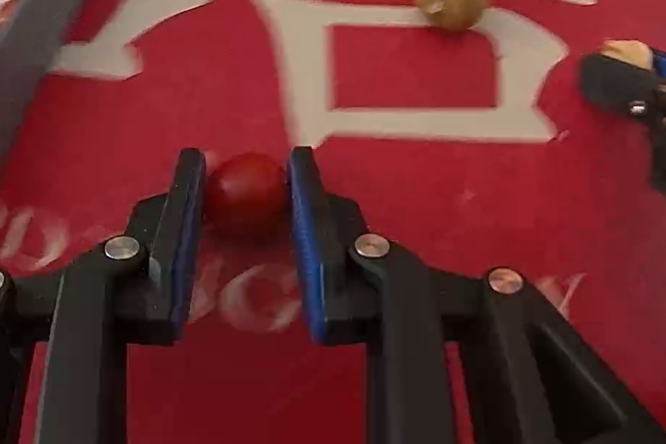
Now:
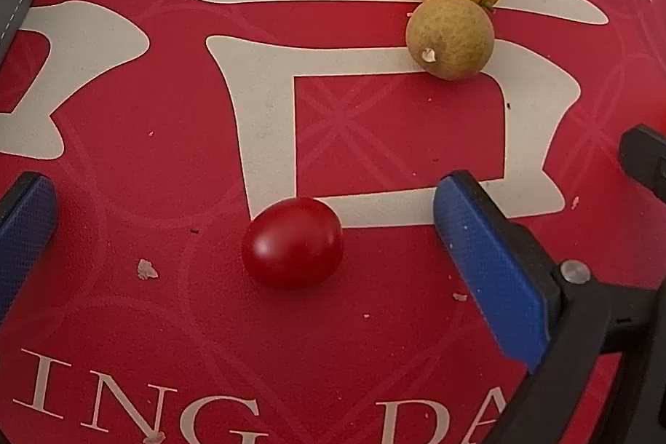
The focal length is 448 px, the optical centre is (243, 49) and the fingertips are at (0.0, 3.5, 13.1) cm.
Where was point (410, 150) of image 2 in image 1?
[420, 82]
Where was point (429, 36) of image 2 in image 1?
out of view
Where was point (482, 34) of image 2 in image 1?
out of view
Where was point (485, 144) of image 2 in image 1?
[482, 83]
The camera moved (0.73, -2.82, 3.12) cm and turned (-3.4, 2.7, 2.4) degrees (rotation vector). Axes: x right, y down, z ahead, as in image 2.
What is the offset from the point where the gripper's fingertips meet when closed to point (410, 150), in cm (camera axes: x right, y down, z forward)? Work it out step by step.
Same point in image 1: (420, 82)
Lens distortion: large, but it has little effect on this depth
Corrected for the turn = (420, 82) rotated by (3.4, -2.7, -2.4) degrees = (396, 48)
Shift in y = 48 - 150 = -102 px
Pixels from centre = 48 - 49 = -1 px
Depth = (focal length * move down - pixels from centre * move ahead) / shift = (448 * (-2.82) - (-1) * 3.12) / (-102) = (-1263.36 - (-3.12)) / (-102) = -1260.24 / (-102) = 12.4 cm
Right of the camera ~ 4.9 cm
Down from the camera ~ 3.0 cm
Offset = (right, down, depth) - fingertips = (4.9, 3.0, 12.4) - (0.0, 3.5, 13.1) = (4.9, -0.5, -0.7) cm
Between the fingers? maybe
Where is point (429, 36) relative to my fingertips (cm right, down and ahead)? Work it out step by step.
Same point in image 1: out of view, so can't triangulate
Depth ~ 11.9 cm
Right of the camera ~ 5.2 cm
Down from the camera ~ -0.4 cm
Offset = (right, down, depth) - fingertips = (5.2, -0.4, 11.9) - (0.0, 3.5, 13.1) = (5.2, -3.9, -1.2) cm
Between the fingers? no
